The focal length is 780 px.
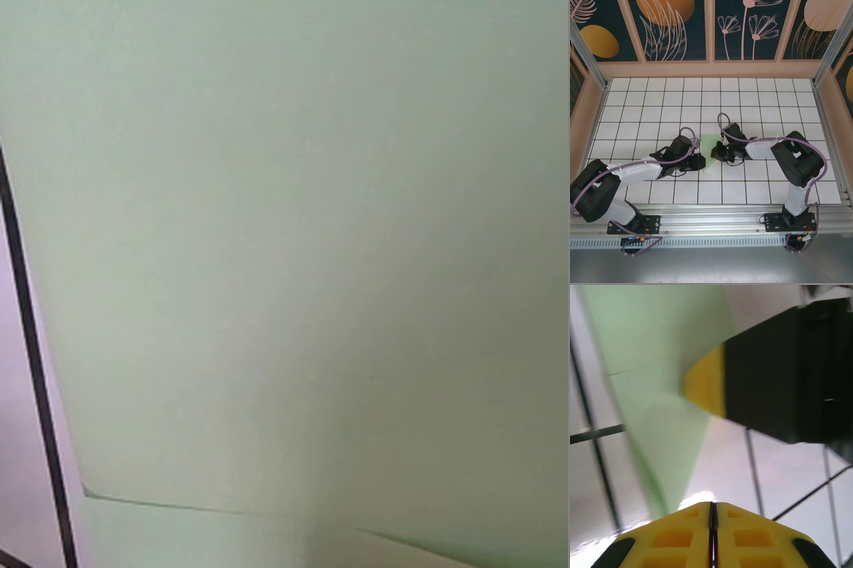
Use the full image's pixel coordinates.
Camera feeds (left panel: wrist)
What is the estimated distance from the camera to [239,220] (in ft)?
0.281

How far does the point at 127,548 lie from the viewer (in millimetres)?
115

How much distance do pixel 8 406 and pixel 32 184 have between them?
4.2cm

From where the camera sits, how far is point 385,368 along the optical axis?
0.076 metres

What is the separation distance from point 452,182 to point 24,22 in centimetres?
6.6

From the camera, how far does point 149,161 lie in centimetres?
9.4

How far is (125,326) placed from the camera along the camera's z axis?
104 millimetres

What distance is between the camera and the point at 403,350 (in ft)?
0.243

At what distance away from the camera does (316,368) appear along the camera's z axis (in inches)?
3.23

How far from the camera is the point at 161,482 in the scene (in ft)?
0.346

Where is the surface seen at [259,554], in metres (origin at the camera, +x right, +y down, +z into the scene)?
(-0.003, 0.034, 0.095)

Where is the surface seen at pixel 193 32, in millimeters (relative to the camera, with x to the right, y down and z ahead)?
(-9, -26, 85)

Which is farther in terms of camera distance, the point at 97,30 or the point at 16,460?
the point at 16,460

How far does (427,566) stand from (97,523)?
2.43 inches

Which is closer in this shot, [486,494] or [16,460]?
[486,494]

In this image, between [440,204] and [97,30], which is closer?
[440,204]

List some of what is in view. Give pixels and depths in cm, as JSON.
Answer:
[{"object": "paper", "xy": [456, 220], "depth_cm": 6.8}]

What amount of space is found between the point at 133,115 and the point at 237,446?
4.1 centimetres
